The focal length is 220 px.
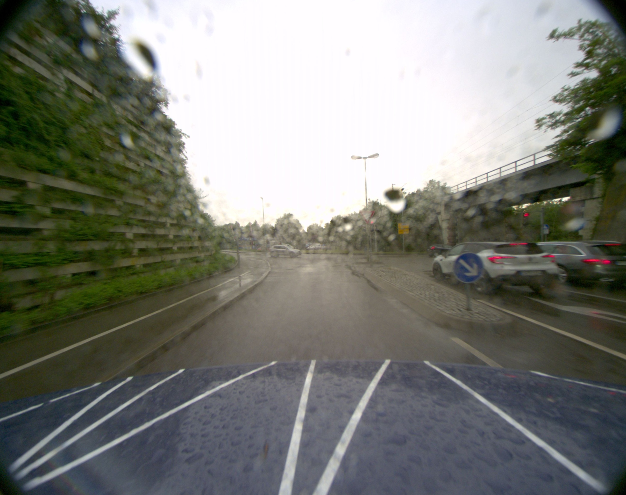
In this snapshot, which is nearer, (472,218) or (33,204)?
(33,204)

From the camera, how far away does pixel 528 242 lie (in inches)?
1299

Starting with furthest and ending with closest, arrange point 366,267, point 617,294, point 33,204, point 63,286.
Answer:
1. point 366,267
2. point 617,294
3. point 33,204
4. point 63,286

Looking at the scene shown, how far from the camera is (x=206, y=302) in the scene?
6.50 metres

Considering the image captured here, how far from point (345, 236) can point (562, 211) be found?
35.2 metres

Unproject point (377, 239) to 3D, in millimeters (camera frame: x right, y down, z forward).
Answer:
(11211, -1838, 38801)

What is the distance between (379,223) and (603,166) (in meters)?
28.3

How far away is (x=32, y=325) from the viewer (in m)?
4.12

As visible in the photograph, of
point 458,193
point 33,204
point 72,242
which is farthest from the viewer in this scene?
point 458,193

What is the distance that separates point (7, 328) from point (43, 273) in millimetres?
1665

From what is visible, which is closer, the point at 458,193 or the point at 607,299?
the point at 607,299

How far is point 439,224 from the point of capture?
1486 inches

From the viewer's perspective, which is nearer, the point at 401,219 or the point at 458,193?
the point at 458,193

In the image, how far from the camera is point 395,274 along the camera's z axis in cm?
1084

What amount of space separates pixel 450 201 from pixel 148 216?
1552 inches

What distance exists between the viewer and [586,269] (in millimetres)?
6540

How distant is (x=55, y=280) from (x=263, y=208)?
36.6 metres

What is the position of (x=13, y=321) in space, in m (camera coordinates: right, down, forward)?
(-5.99, 1.43, 4.37)

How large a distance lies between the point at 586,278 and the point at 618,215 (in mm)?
7715

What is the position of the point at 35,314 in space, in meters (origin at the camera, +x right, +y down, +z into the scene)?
(-5.84, 1.34, 4.61)

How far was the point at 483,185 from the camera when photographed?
87.7 feet

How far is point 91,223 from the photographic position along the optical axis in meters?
6.67

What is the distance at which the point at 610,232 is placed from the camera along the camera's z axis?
10788 mm
